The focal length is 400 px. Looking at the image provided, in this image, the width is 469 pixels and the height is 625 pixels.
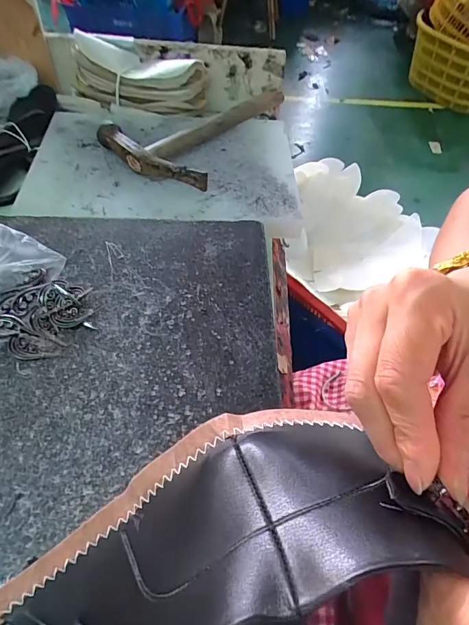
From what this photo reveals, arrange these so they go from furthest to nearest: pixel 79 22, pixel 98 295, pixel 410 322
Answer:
1. pixel 79 22
2. pixel 98 295
3. pixel 410 322

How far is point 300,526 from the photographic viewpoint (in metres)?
0.15

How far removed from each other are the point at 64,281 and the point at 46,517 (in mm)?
185

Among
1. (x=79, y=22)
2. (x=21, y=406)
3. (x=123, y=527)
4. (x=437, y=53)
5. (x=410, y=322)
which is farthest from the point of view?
(x=437, y=53)

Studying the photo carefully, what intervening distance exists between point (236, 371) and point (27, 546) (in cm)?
16.9

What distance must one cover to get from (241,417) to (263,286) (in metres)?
0.15

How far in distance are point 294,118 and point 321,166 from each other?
51.53 inches

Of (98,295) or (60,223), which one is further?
(60,223)

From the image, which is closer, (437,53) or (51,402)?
(51,402)

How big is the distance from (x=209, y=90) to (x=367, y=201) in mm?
418

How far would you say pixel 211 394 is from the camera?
0.29 m

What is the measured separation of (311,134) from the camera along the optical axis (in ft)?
6.47

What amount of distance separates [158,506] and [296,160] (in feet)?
5.99

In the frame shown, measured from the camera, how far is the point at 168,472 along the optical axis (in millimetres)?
221

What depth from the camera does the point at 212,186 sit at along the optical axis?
43.3cm

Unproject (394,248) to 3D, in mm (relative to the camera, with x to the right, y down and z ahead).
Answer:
(317, -127, 786)

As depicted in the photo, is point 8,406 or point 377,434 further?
point 8,406

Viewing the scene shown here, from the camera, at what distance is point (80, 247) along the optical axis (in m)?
0.37

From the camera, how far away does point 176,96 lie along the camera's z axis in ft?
1.62

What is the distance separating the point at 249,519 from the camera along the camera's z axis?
0.16 metres

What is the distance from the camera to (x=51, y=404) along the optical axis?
282 millimetres

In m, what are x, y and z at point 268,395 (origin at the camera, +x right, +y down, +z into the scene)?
(0.025, 0.062, 0.294)

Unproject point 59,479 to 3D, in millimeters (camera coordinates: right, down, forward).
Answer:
(-111, 107, 253)
